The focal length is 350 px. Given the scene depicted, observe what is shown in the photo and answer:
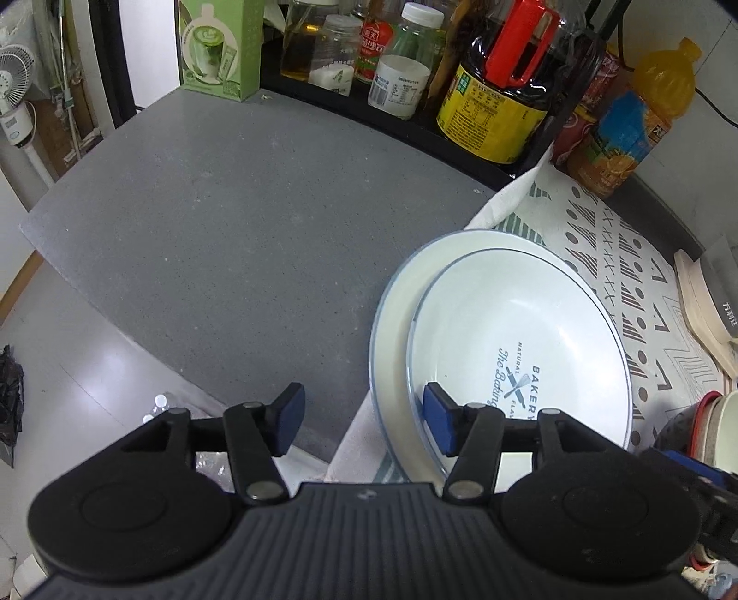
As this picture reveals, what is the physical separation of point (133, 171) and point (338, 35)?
0.777ft

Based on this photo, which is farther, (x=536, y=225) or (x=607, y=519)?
(x=536, y=225)

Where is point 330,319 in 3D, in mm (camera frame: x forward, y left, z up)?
(224, 23, -8)

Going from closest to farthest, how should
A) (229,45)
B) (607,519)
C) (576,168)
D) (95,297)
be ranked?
(607,519) < (95,297) < (229,45) < (576,168)

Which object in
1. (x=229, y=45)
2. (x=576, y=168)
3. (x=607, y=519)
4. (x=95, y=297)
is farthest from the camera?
(x=576, y=168)

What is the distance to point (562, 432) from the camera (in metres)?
0.084

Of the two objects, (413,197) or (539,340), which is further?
(413,197)

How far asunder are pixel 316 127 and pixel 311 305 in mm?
201

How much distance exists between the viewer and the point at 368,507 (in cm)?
5.4

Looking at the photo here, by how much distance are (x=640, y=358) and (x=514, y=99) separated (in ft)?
0.935

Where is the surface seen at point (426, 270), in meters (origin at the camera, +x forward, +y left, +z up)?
(0.190, -0.034, 0.020)

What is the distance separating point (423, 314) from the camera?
0.591 feet

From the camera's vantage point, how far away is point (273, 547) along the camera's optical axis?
1.72 inches

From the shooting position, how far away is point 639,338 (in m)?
0.281

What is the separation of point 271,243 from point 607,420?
0.269 m

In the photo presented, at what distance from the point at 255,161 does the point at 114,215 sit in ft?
0.442

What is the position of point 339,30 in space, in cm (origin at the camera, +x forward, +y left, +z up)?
(25.4, 2.5, 27.0)

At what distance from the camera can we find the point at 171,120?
28.4 cm

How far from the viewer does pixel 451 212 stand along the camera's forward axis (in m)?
0.295

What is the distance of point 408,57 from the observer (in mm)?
274

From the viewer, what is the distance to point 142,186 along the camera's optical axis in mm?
241

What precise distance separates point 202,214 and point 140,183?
0.080m

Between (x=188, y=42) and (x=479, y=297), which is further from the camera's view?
(x=188, y=42)
